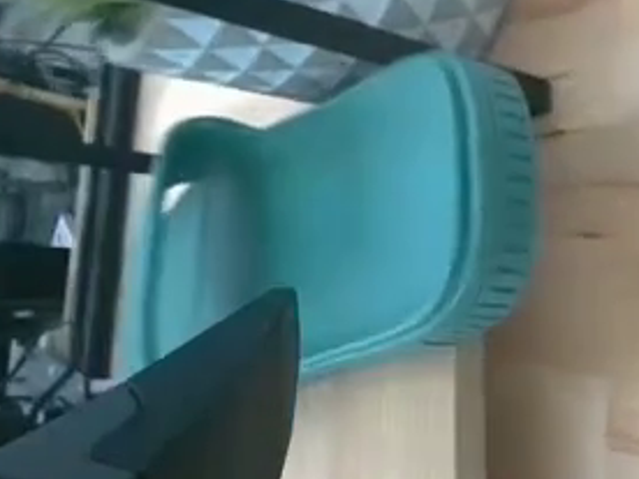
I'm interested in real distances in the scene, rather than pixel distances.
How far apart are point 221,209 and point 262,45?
0.060m

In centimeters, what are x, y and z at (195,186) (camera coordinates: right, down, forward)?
(-4.4, -2.0, 27.8)

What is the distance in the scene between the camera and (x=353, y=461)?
10.48 inches

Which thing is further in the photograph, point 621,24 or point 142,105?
point 142,105

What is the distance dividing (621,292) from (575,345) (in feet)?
0.082

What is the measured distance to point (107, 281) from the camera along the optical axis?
0.691 m

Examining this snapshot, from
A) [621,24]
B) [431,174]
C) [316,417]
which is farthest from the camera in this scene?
[316,417]

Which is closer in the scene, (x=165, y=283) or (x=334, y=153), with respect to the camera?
(x=334, y=153)

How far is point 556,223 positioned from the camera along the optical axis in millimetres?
251

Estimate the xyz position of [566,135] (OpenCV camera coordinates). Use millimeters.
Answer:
(85, -36, 251)

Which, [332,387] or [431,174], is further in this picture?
[332,387]

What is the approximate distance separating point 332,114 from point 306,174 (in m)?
0.022

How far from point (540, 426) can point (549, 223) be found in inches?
2.71

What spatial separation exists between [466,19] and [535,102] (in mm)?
45

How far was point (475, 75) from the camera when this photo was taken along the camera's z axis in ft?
0.598

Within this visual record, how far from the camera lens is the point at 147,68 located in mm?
281

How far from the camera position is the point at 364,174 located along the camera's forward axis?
223mm

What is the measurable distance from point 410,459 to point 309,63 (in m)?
0.140

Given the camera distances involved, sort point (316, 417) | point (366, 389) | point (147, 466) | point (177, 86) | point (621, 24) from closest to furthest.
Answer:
point (147, 466) → point (621, 24) → point (366, 389) → point (316, 417) → point (177, 86)

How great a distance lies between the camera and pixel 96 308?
0.686m

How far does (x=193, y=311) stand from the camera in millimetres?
267

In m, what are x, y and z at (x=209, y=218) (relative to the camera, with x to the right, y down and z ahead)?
(-0.038, -0.008, 0.274)

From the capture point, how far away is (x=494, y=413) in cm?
26.9
